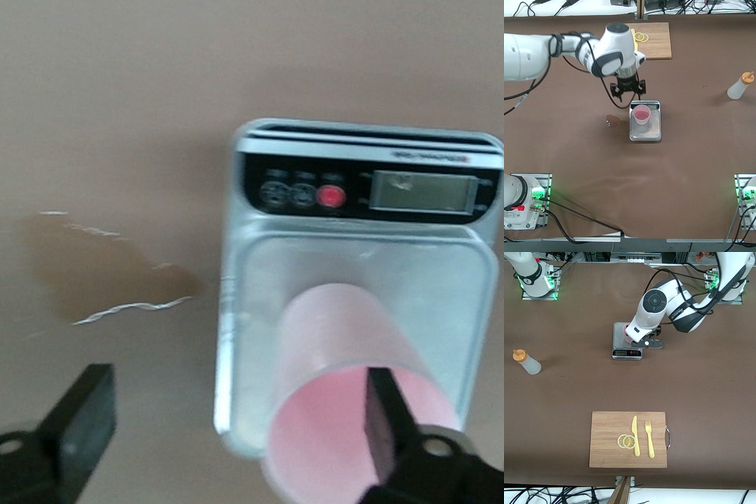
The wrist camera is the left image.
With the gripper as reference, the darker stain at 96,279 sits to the left.
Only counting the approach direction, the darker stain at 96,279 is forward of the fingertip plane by 14 cm.
